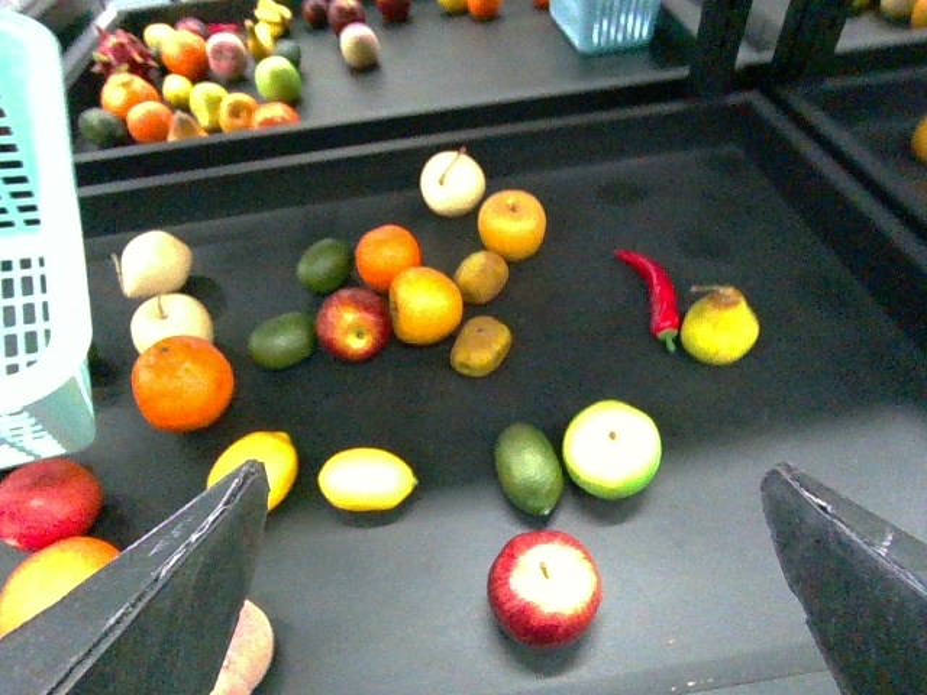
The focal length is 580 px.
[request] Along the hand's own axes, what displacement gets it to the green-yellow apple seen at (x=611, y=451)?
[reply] You'd move 4.6 inches right, 9.7 inches down and 12.2 inches forward.
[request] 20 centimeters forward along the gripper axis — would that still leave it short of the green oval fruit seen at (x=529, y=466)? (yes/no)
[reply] Yes.
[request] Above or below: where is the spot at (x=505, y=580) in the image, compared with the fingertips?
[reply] In the image, the spot at (x=505, y=580) is below the fingertips.
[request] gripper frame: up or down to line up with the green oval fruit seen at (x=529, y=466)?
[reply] For pointing at the green oval fruit seen at (x=529, y=466), the required vertical shift in gripper coordinates is down.
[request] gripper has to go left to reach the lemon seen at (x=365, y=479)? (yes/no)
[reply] Yes.
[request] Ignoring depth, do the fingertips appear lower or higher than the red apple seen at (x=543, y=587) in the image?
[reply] In the image, the fingertips appear higher than the red apple seen at (x=543, y=587).
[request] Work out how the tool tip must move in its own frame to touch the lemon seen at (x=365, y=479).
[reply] In the gripper's frame, the offset from the fingertips to the lemon seen at (x=365, y=479) is 3.7 inches left, 10.6 inches down and 11.7 inches forward.
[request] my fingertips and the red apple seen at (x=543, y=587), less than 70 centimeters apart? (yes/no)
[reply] Yes.
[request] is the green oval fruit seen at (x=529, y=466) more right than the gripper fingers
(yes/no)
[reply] Yes.
